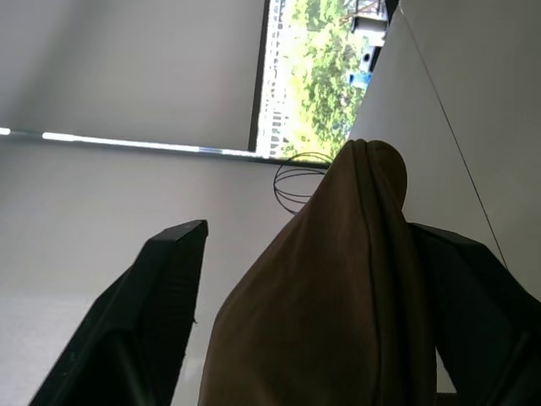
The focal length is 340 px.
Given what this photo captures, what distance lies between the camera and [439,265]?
80 mm

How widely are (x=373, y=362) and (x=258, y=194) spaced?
3.016 ft

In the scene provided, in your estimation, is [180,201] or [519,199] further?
[180,201]

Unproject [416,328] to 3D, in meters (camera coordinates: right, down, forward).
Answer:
(0.035, 0.030, 0.079)

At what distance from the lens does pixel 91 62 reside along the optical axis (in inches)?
38.44

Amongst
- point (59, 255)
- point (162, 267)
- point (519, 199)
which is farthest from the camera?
point (59, 255)

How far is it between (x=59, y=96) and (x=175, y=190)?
17.96 inches

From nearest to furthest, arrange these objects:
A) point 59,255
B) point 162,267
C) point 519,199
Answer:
point 162,267 < point 519,199 < point 59,255

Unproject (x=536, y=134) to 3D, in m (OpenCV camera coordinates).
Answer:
(0.232, -0.061, 0.287)

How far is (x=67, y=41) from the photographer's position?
0.957m

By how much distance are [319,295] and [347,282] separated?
1.1 centimetres

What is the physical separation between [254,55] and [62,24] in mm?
558

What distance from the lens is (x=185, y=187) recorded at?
0.966 meters

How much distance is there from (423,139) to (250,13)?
77.2 cm

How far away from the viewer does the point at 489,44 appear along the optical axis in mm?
358

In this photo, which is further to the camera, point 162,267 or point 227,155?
point 227,155

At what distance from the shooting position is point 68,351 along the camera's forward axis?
0.200 feet

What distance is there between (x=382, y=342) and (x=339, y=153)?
6.5 cm

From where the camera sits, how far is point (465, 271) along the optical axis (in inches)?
2.80

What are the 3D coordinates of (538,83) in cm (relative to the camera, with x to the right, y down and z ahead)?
(23.5, -10.7, 28.9)

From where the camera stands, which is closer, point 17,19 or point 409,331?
point 409,331

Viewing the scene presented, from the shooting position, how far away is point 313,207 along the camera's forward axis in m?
0.116

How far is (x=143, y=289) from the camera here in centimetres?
6.6
